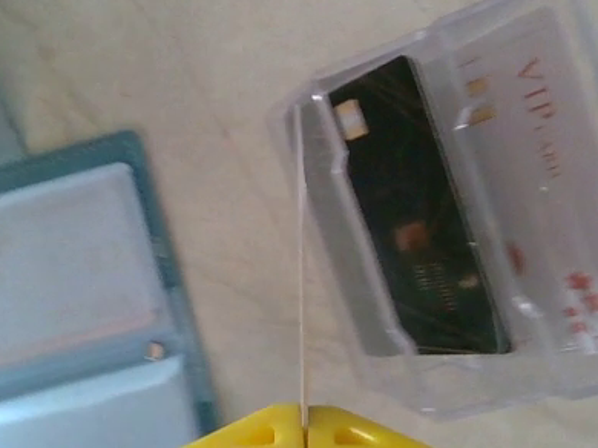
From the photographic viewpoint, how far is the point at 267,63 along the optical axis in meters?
0.209

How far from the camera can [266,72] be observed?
0.209m

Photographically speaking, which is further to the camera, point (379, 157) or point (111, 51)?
point (111, 51)

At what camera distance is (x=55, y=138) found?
21.4cm

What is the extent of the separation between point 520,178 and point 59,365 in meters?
0.163

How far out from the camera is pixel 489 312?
0.165 meters

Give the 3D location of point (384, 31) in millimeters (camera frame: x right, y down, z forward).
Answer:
(29, -66, 206)

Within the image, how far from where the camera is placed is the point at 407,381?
214 mm

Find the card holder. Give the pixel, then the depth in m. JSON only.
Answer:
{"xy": [45, 290], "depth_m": 0.207}

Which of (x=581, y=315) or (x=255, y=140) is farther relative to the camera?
(x=255, y=140)

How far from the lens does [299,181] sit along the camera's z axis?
8.29 inches

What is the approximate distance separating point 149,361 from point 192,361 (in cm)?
1.5

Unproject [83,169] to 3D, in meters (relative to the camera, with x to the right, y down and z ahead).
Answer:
(-0.074, -0.019, 0.207)

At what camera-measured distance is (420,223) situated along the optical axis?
172 mm

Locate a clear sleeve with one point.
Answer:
(534, 381)

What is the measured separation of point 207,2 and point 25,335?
5.20 inches

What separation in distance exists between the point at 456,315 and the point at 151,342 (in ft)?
0.341

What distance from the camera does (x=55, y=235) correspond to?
20.7 cm
